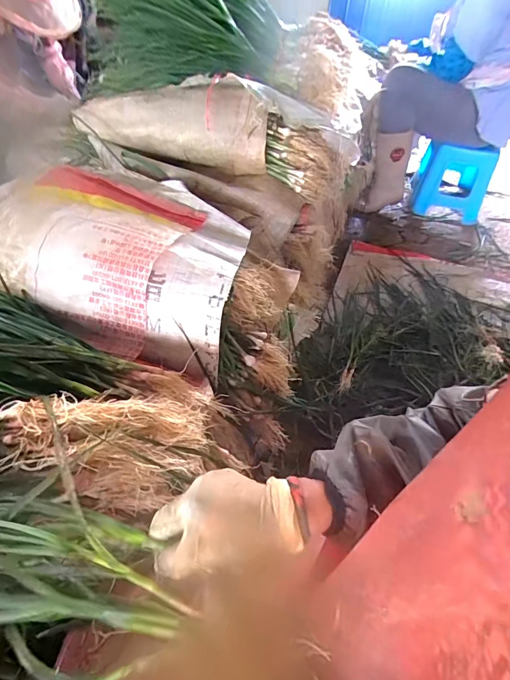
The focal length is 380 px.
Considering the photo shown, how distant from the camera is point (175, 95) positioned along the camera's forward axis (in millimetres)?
859

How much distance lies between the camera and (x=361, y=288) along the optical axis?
1.258 m

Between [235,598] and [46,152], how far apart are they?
1.722m

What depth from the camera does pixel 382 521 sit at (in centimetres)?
24.7

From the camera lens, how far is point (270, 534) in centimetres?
29.6

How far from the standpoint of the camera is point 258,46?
0.897m

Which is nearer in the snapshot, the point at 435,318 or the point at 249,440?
the point at 249,440

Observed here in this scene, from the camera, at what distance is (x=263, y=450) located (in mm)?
738

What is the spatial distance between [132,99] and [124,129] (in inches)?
2.51

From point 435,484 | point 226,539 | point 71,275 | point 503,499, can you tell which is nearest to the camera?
point 503,499

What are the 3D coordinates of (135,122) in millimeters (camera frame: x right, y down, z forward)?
(-271, -494, 869)

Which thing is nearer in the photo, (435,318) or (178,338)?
(178,338)

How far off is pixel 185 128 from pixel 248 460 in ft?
2.332

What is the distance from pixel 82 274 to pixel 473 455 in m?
0.544

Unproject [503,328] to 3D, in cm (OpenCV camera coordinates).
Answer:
(74.1, -3.3, 114.1)

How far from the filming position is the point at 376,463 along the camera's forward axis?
0.317 metres

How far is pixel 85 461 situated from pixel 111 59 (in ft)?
3.007

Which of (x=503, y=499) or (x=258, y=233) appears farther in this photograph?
(x=258, y=233)

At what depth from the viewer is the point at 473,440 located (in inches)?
9.28

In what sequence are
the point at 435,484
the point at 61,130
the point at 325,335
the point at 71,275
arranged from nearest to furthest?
the point at 435,484, the point at 71,275, the point at 325,335, the point at 61,130

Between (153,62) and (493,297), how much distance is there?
124.3cm

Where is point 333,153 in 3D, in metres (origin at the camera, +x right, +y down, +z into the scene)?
(0.180, -0.430, 0.884)

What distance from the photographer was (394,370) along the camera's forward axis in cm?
98.4
